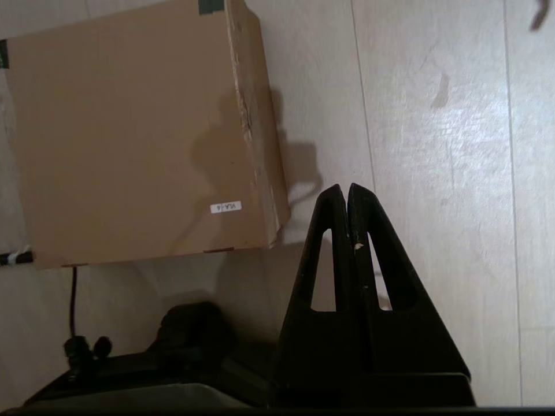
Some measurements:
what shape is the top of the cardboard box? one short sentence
The top of the box is rectangular.
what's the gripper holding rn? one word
Nothing
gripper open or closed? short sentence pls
The gripper is closed.
Distance of the point at 173,87 from the lens? Use a full sentence.
Seen from the camera, the point at 173,87 lies at a depth of 18.8 inches.
What is the Euclidean distance between the shoebox located at 128,145 and the point at 492,109? Use a full sentence.
Measured in 3D, the distance from the shoebox located at 128,145 to the point at 492,109 is 20.4 inches.
Between the point at 226,58 and the point at 255,35, which is at greater depth? Use a full sentence.
Between the point at 226,58 and the point at 255,35, the greater distance from the camera belongs to the point at 255,35.
